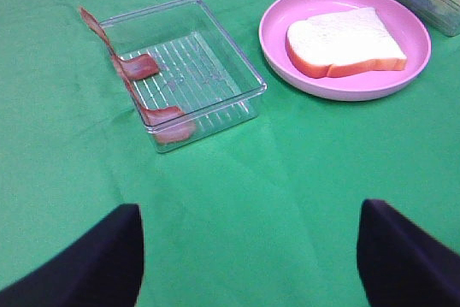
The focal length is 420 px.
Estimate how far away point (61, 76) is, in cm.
51.7
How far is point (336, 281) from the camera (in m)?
0.359
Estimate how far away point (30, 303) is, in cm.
7.1
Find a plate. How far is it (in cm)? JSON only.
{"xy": [308, 2], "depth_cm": 59.1}
